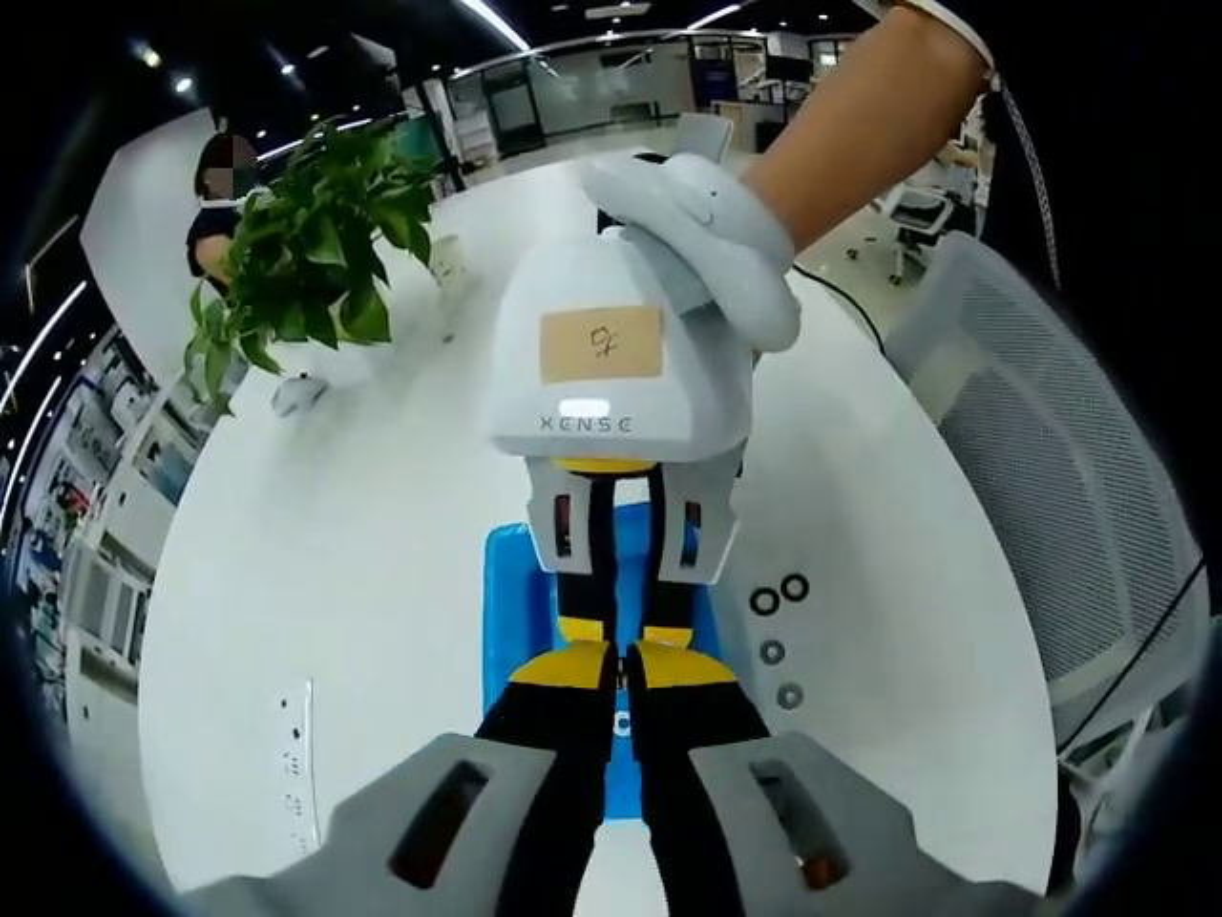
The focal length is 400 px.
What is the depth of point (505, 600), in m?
0.221
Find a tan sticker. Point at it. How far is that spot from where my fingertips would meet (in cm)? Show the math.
Where the fingertips would meet: pixel (629, 649), depth ≈ 11.6 cm
Tan sticker: pixel (613, 342), depth ≈ 7.9 cm
Forward = object depth - fingertip depth = 7.9 - 11.6 = -3.7 cm
Right of the fingertips ≈ -0.4 cm
Down from the fingertips ≈ -8.2 cm
Distance = sqrt(forward^2 + right^2 + down^2) = sqrt((-3.7)^2 + (-0.4)^2 + (-8.2)^2) = 9.0 cm
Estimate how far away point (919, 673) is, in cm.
17.4
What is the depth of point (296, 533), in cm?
33.0
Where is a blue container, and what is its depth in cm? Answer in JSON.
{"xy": [520, 593], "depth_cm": 24.3}
